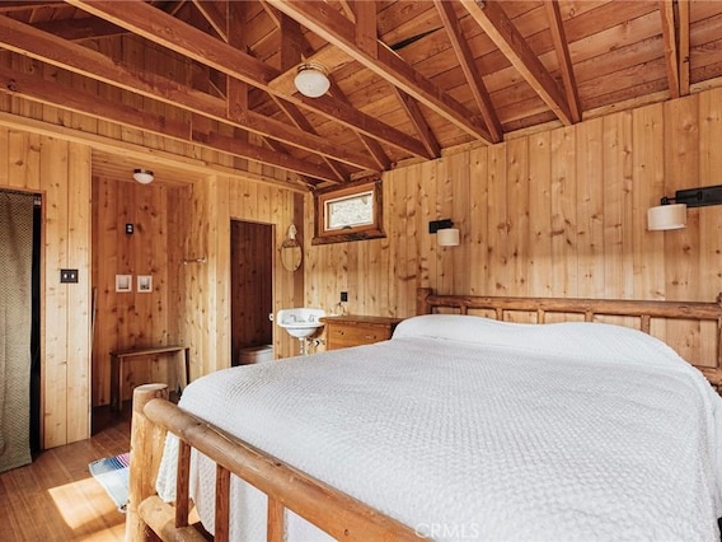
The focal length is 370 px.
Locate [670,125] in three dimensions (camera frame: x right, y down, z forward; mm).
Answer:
(2024, -950, 2315)

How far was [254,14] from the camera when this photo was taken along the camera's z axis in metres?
3.31

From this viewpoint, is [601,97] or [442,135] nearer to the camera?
[601,97]

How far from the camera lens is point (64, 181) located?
10.3 ft

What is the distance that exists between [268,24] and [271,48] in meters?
0.19

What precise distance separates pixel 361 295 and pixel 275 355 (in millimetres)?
1491

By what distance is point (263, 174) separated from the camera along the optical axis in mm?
4434

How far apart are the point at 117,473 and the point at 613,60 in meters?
4.34

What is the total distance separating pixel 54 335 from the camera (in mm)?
3086

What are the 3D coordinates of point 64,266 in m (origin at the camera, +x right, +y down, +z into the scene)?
(-2.40, -0.04, 3.14)

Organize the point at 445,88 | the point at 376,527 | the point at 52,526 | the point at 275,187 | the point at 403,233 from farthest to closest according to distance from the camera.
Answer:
1. the point at 275,187
2. the point at 403,233
3. the point at 445,88
4. the point at 52,526
5. the point at 376,527

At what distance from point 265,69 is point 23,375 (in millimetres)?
2849

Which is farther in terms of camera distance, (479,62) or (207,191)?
(207,191)

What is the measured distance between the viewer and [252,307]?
5580 millimetres

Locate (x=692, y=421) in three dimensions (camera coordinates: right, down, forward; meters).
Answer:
(1.14, 0.52, 1.21)

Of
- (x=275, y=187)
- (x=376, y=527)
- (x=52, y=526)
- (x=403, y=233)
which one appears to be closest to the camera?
(x=376, y=527)

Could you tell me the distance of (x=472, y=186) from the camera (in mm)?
3276

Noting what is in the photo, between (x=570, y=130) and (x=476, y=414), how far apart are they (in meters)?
2.50

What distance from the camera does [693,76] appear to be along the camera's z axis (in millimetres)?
2249

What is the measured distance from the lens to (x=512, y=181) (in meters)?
3.01

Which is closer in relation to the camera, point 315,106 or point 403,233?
point 315,106

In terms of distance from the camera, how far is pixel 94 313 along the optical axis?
4073 millimetres

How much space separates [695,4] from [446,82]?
1563 millimetres
